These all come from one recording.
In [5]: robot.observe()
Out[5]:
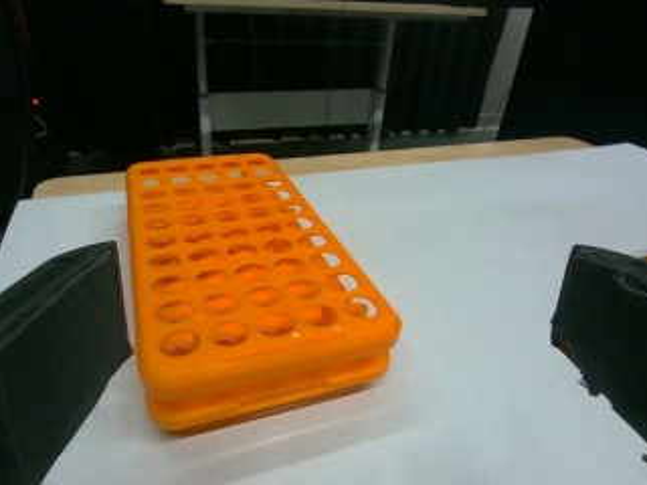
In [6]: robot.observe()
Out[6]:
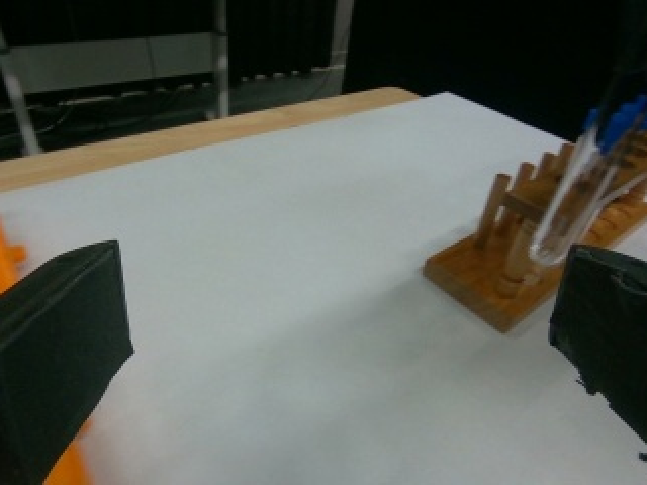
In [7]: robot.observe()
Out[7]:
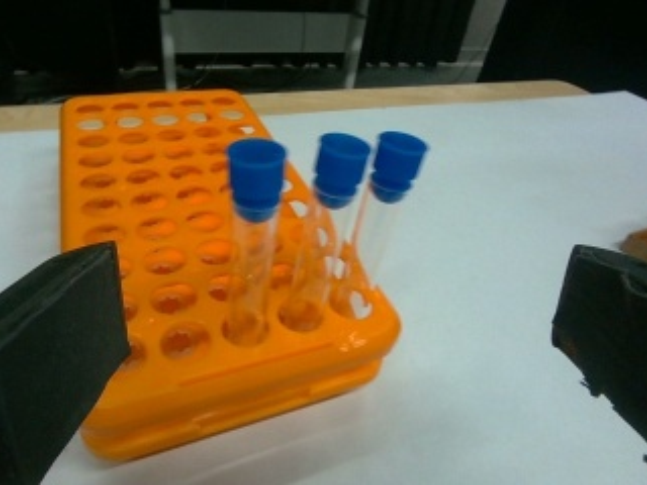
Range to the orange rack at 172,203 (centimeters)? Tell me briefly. Estimated at 21.7 cm.
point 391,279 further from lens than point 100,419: yes
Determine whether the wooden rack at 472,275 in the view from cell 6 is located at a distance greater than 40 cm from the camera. no
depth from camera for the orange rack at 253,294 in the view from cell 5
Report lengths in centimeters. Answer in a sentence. It's roughly 23.3 cm from the lens.
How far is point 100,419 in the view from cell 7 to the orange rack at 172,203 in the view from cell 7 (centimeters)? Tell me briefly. About 11.2 cm, straight-line.
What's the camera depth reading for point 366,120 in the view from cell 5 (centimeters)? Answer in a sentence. I'd estimate 198.4 cm.
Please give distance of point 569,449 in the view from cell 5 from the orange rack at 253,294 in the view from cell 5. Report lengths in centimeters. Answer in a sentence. That's roughly 17.6 cm.
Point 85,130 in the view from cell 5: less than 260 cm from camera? yes
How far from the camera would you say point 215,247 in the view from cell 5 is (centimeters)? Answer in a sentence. I'd say 26.5 cm.
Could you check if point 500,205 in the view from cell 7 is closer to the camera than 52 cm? yes
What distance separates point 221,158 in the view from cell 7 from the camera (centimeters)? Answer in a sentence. I'd estimate 25.6 cm.
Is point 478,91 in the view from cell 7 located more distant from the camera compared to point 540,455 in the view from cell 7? yes
